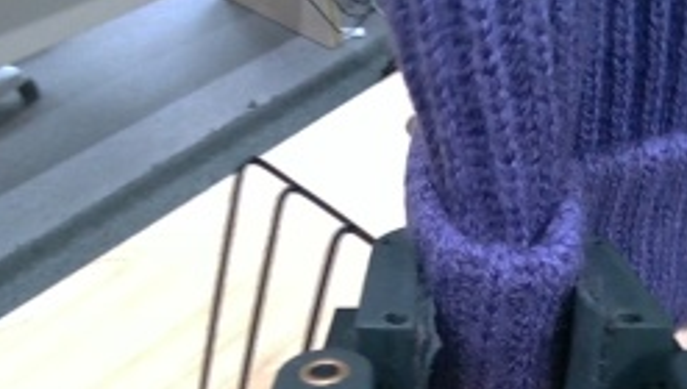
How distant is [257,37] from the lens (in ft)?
6.222

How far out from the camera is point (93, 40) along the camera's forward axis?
2.002 meters

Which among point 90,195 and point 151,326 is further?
point 90,195

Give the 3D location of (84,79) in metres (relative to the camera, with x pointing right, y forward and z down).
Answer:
(-0.716, 1.838, -0.319)

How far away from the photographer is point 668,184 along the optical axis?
0.093 m

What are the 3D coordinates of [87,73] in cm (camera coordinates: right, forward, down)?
(-71.7, 186.1, -33.9)

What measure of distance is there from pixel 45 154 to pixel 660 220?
1.691 m

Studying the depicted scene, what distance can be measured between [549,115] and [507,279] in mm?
22

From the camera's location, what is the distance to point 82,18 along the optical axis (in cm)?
135.4

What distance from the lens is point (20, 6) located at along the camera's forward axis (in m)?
1.268

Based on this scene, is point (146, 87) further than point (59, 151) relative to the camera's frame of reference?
Yes

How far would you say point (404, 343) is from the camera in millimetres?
72

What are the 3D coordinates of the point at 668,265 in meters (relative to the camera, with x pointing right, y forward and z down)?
(0.066, 0.114, 0.014)

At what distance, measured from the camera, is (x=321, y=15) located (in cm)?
175.2

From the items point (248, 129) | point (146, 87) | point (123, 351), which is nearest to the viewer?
point (123, 351)

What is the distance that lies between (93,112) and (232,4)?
62.2cm

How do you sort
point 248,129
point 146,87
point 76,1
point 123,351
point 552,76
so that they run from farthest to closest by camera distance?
point 146,87 > point 248,129 > point 76,1 > point 123,351 > point 552,76

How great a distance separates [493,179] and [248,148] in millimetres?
1471

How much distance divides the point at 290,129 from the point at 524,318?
59.10 inches

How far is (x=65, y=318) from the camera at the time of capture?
437mm

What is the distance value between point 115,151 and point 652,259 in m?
1.588

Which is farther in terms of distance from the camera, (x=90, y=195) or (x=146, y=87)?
(x=146, y=87)

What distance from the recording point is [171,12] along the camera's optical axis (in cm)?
207.8
